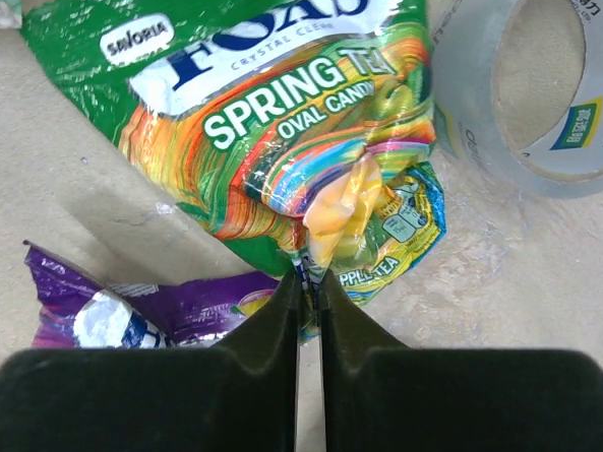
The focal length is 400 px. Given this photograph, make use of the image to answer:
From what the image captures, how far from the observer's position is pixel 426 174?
14.3cm

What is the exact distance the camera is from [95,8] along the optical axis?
129 millimetres

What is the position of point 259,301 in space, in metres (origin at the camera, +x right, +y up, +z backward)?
(-0.018, -0.033, -0.176)

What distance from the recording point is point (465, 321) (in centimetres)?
22.3

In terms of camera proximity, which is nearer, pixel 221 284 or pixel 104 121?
pixel 104 121

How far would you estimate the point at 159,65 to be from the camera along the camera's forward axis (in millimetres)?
125

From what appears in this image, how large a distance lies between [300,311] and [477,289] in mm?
142

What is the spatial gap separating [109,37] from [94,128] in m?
0.047

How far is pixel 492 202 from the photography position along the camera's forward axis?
20.1cm

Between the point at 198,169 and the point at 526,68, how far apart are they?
6.19 inches

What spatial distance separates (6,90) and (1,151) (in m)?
0.024

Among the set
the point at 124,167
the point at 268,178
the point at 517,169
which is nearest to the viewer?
the point at 268,178

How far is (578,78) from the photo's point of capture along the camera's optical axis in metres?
0.186

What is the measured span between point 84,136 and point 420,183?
133 mm

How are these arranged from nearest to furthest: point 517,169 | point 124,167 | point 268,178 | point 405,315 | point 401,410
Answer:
point 401,410 < point 268,178 < point 517,169 < point 124,167 < point 405,315

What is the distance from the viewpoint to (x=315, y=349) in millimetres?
214

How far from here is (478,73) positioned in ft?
0.450

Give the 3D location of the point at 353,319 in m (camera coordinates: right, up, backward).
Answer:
(0.012, -0.022, -0.095)

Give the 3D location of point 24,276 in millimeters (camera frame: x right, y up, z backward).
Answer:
(-122, -23, -178)

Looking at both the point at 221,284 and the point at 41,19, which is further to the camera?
the point at 221,284

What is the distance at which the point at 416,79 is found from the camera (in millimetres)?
129

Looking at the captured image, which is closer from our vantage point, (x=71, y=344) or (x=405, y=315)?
(x=71, y=344)

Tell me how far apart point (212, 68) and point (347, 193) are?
0.056m
